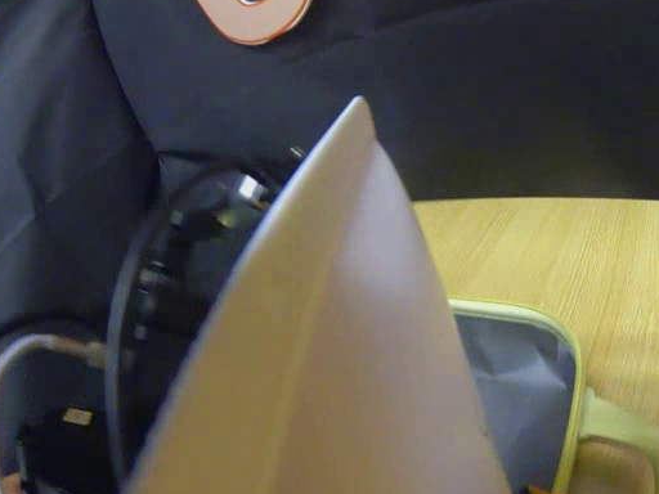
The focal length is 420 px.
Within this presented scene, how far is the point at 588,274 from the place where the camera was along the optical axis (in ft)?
1.206

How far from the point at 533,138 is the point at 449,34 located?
18.0 cm

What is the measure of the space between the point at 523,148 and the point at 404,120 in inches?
6.54

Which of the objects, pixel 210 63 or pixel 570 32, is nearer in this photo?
pixel 570 32

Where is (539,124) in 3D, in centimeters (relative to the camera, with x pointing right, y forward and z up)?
(23.3, 44.8, 18.0)

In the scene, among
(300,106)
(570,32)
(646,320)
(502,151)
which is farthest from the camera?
(300,106)

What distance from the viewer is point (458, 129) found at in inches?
20.58

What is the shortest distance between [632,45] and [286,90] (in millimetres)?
460

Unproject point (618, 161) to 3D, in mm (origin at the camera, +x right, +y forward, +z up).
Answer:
(326, 416, 137)

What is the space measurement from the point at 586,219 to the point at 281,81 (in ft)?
1.565

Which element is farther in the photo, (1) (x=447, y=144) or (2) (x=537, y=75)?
(1) (x=447, y=144)

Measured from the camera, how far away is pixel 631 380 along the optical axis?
0.797 ft

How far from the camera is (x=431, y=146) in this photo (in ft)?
1.886

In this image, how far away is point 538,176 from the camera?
50.9cm

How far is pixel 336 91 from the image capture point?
0.599m

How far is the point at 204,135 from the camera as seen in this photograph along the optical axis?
2.572 ft

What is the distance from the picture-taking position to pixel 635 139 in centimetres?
38.1
